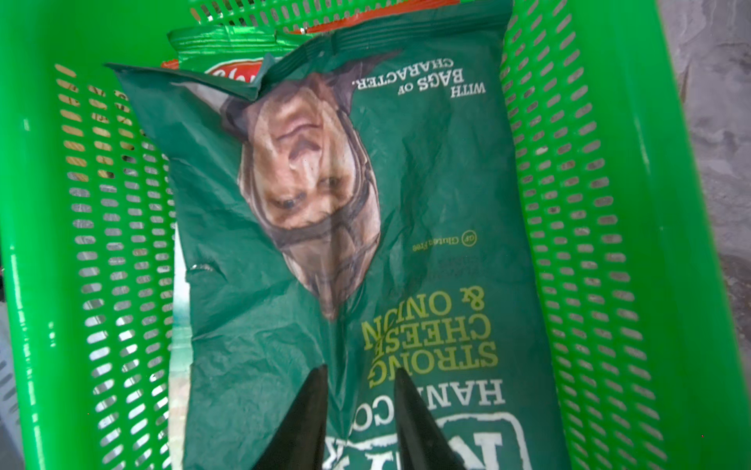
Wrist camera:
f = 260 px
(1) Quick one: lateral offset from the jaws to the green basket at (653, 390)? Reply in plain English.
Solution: Measured left/right from the fingertips, the green basket at (653, 390) sits 4.3 in to the right.
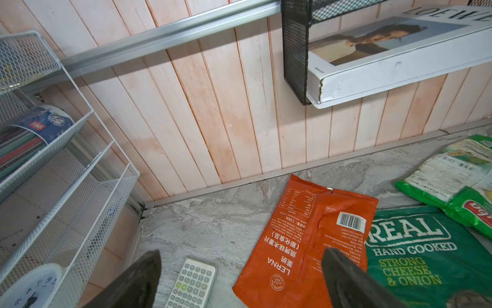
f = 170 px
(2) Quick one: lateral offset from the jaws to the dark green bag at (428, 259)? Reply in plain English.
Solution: Measured left/right from the fingertips, the dark green bag at (428, 259) sits 12.2 in to the right.
